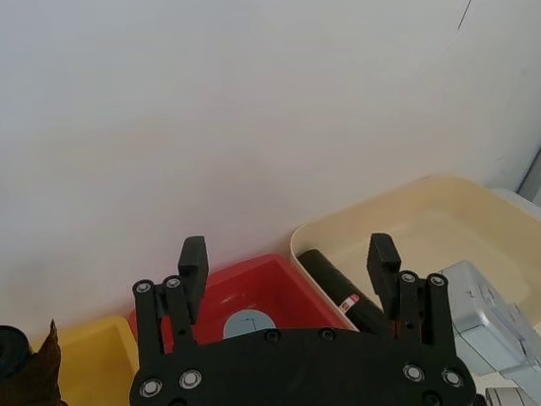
### please estimate depth for the point located at (337,290)
Answer in cm.
45.8 centimeters.

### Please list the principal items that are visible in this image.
The image shows a black gripper, yellow, red and cream-coloured containers, a black cylindrical object, a light disc, a silver-grey boxy object, and a dark brown item at the left edge.

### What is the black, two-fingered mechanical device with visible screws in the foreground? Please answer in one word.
Gripper

### What is the distance between the camera and the spot at pixel (419,98)? Answer in cm.
48.7 centimeters.

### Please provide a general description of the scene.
A black two-fingered gripper extends into view from the bottom of the image, in front of several open plastic containers placed against a pale wall. Some of the containers hold objects, including a round, light-coloured disc and a black cylindrical item. Further objects are partly visible at the left and right edges.

### Check whether the distance from the camera to the spot at pixel (493,206) is below 100 centimeters. (Y/N)
Y.

